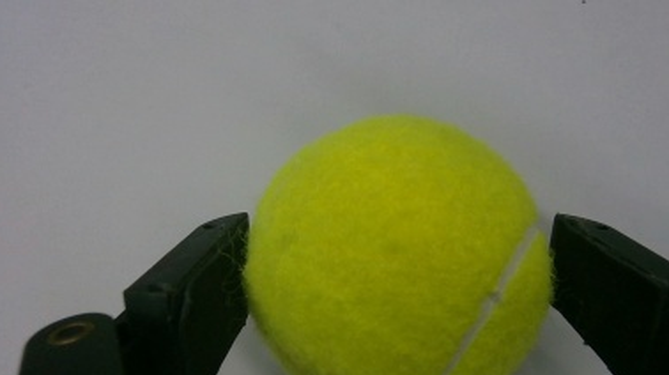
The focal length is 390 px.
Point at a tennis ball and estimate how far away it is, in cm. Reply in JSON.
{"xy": [397, 269], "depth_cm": 6.6}
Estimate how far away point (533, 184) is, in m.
0.133
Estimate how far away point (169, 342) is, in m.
0.062
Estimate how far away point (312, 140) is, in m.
0.141
